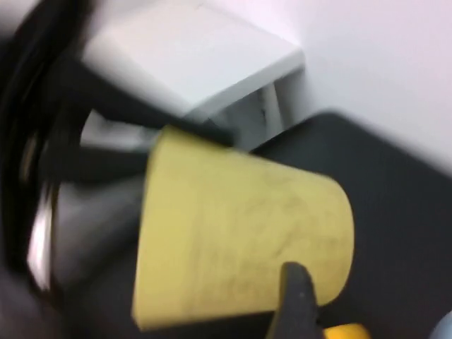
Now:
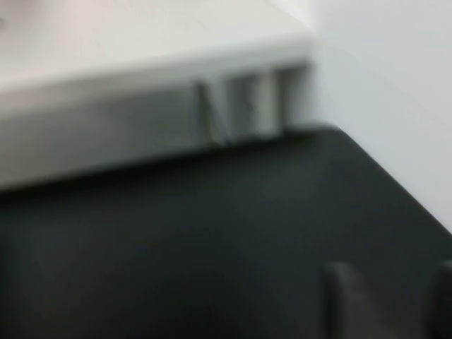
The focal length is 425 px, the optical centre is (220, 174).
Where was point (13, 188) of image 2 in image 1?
[134, 227]
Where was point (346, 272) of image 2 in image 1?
on the gripper
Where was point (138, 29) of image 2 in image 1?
[165, 80]
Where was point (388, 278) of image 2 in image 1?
[415, 199]
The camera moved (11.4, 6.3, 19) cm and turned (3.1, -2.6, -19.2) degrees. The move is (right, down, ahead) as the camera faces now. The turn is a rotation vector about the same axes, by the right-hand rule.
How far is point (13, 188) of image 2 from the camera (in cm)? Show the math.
Same point in image 1: (134, 227)
Lens distortion: small
Corrected for the turn = (134, 227) rotated by (-3.1, 2.6, 19.2) degrees = (137, 221)
Shift in x = 137 - 13 = 124 px
Pixels from centre = 137 - 220 = -83 px
Depth = (focal length · move right - pixels from centre · move ahead) / shift = (425 · 11.4 - (-83) · 19) / 124 = (4845 - (-1577)) / 124 = 6422 / 124 = 51.8 cm
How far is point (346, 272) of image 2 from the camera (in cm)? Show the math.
Same point in image 1: it moves with the camera, so can't triangulate
Depth ≈ 10.6 cm
